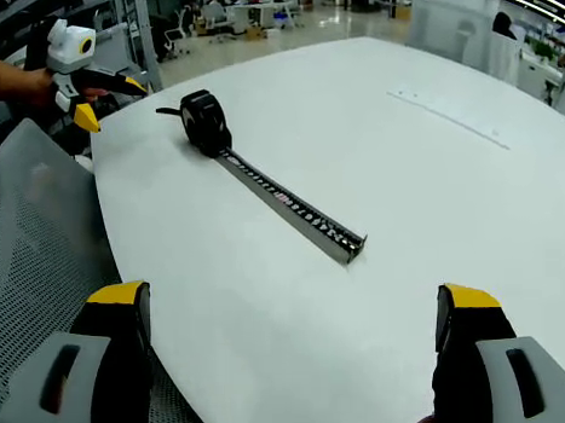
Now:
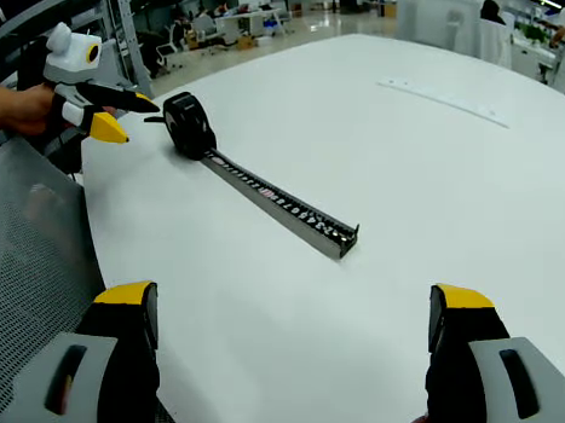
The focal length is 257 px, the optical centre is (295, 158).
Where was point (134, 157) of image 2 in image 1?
[147, 149]
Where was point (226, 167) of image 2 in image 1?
[242, 168]
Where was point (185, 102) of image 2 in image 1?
[205, 101]
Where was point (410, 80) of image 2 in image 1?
[420, 92]
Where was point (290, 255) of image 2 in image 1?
[303, 258]
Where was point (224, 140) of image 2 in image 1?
[236, 137]
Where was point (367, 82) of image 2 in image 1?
[378, 91]
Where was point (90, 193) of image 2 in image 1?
[100, 182]
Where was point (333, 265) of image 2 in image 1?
[340, 270]
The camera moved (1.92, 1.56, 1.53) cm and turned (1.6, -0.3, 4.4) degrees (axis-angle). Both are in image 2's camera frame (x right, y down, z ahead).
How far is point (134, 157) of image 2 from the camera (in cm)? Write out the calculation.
Same point in image 1: (147, 149)
Lens distortion: too large to triangulate
Depth ≈ 38.1 cm
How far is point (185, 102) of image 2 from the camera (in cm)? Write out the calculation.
Same point in image 1: (205, 101)
Lens distortion: too large to triangulate
Depth ≈ 32.9 cm
